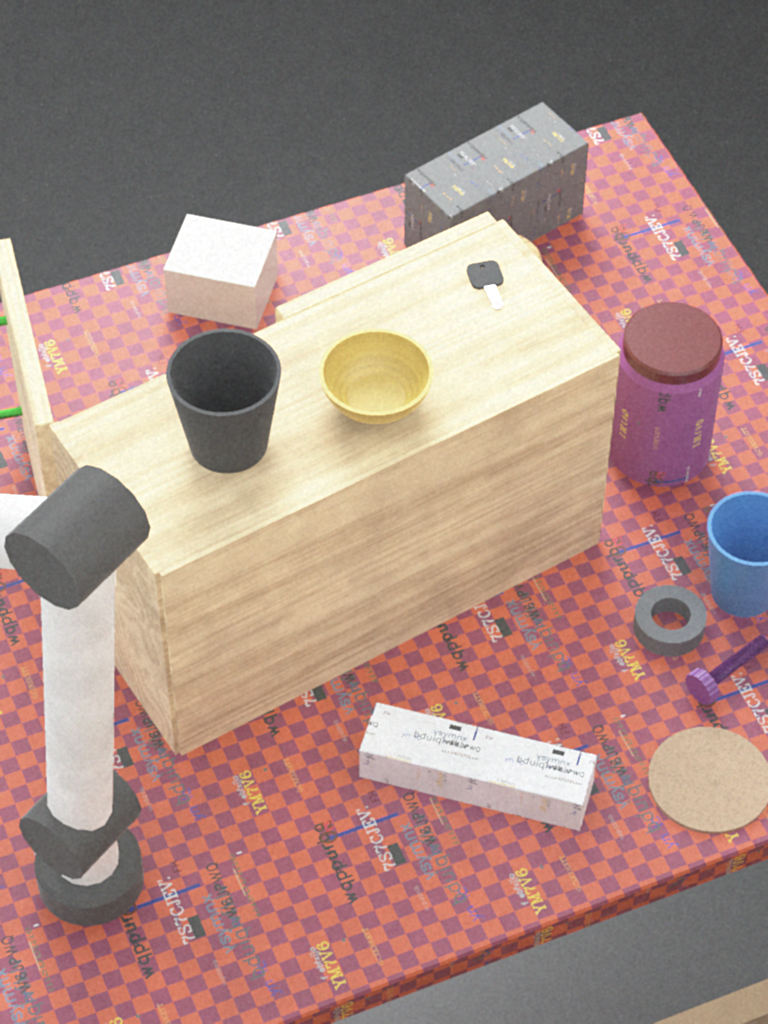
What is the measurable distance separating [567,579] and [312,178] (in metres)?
1.684

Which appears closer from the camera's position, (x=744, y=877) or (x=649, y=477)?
(x=649, y=477)

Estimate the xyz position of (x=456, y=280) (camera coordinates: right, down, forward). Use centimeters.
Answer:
(5.6, -18.0, 202.6)

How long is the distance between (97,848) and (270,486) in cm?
28.8

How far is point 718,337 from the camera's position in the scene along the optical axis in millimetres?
2110

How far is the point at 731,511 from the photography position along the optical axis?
209.6 centimetres

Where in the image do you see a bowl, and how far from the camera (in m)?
(376, 375), 1.961 m

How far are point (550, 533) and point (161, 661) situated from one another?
355 mm

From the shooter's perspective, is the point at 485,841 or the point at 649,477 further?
the point at 649,477

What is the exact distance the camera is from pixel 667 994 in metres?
2.925

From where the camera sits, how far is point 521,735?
2.046 m

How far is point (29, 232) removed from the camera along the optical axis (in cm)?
365.2

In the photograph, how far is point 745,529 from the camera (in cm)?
211.5

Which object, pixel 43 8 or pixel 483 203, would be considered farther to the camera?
pixel 43 8

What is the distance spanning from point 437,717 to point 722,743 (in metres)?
0.226

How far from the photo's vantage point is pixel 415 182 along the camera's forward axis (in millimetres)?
2296

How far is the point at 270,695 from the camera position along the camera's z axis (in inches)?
80.51

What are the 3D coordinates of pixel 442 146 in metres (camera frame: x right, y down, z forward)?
(0.084, -0.526, 3.759)
